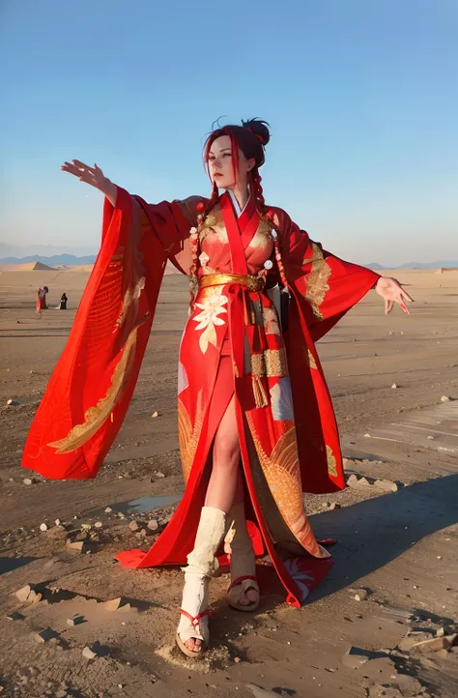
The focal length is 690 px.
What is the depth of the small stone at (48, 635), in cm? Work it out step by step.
Edges: (37, 639), (58, 633)
Physical span ≈ 8.6 cm
Apparent span = sqrt((58 - 37)^2 + (639 - 633)^2) = 22 px
Depth = focal length * physical span / apparent span = 690 * 8.6 / 22 = 269.7 cm
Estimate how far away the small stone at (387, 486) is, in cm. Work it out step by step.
Edges: (373, 483), (398, 489)
Physical span ≈ 17.5 cm
Apparent span = sqrt((398 - 373)^2 + (489 - 483)^2) = 26 px
Depth = focal length * physical span / apparent span = 690 * 17.5 / 26 = 464.4 cm
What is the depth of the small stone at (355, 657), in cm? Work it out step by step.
Edges: (345, 652), (369, 661)
Physical span ≈ 9.6 cm
Apparent span = sqrt((369 - 345)^2 + (661 - 652)^2) = 26 px
Depth = focal length * physical span / apparent span = 690 * 9.6 / 26 = 254.8 cm
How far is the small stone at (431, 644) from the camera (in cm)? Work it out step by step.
Edges: (410, 647), (457, 638)
Physical span ≈ 18.6 cm
Apparent span = sqrt((457 - 410)^2 + (647 - 638)^2) = 48 px
Depth = focal length * physical span / apparent span = 690 * 18.6 / 48 = 267.4 cm
